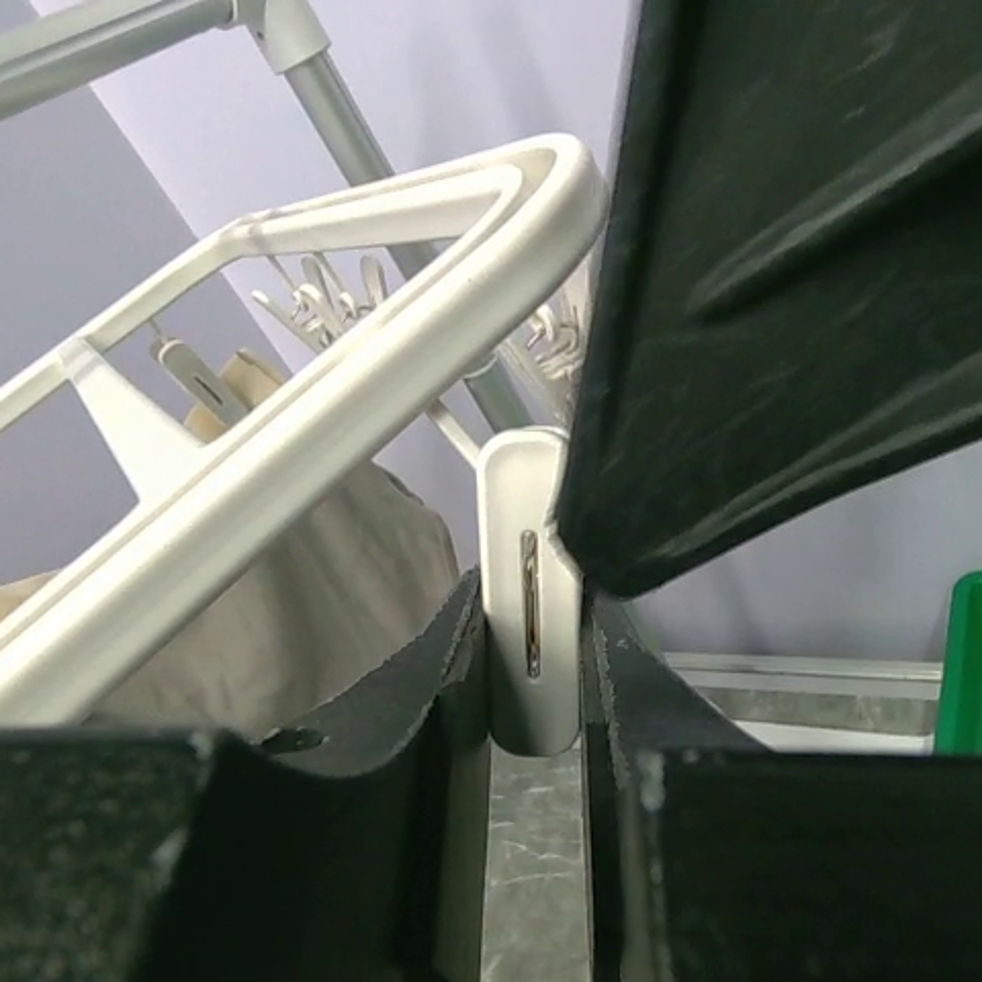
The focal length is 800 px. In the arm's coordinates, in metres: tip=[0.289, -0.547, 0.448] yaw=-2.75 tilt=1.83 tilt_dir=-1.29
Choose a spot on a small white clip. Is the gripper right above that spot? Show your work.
Small white clip: pixel (532, 512)
Spot straight below the gripper: (544, 591)
Gap right in the picture ~ 0.012 m
Gap up in the picture ~ -0.020 m (measured in the arm's xy plane; from this camera angle, the point appears above the landing spot)
Picture right, in the arm's axes = (cos(yaw), sin(yaw)) = (cos(-2.75), sin(-2.75)) = (-0.924, -0.382)
Picture up, in the arm's axes = (-sin(yaw), cos(yaw)) = (0.382, -0.924)
Move = gap right * picture right + gap up * picture up = 0.012 * (-0.924, -0.382) + (-0.020) * (0.382, -0.924) = (-0.019, 0.014) m
Goal = tip + move = (0.289, -0.547) + (-0.019, 0.014) = (0.270, -0.533) m
Distance to move = sqrt((-0.019)**2 + 0.014**2) = 0.024 m
Lined up (within 0.02 m)? 0.024 >= 0.02, so no
